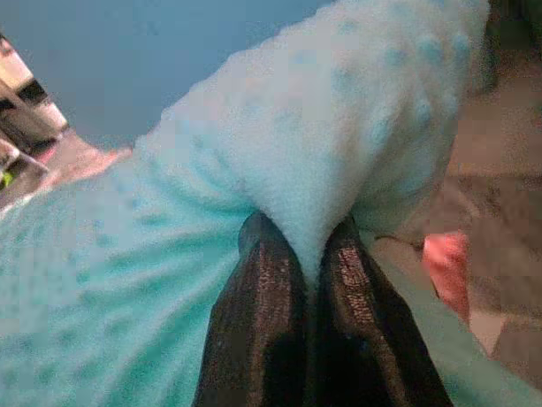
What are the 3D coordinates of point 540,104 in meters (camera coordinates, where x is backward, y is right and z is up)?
(-0.815, 0.619, 0.226)

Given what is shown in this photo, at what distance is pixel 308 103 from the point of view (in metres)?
0.09

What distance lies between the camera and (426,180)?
0.11m

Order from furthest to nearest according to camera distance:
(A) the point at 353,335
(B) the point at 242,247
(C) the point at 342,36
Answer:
(C) the point at 342,36
(B) the point at 242,247
(A) the point at 353,335

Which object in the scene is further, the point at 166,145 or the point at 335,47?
the point at 166,145

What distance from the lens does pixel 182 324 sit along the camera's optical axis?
0.09 m

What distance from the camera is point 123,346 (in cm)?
9.5

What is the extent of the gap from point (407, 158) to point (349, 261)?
48 millimetres

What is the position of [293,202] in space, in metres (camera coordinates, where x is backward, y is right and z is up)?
(-0.075, 0.005, 0.000)

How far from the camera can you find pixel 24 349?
0.373 ft

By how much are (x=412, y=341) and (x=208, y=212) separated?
0.06m

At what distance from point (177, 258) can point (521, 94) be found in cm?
100.6

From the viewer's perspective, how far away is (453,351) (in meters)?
0.09

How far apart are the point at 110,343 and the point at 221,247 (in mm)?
39

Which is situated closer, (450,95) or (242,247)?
(242,247)

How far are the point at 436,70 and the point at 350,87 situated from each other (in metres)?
0.04

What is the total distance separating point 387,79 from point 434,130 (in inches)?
0.90

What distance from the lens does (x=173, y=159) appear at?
0.384 ft

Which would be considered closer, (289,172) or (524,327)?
(289,172)

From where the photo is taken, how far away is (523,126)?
80.3 cm

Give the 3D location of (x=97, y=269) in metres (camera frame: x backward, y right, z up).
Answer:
(-0.114, -0.055, -0.021)

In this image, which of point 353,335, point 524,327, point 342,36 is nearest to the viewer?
point 353,335

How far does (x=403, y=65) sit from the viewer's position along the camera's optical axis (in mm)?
100
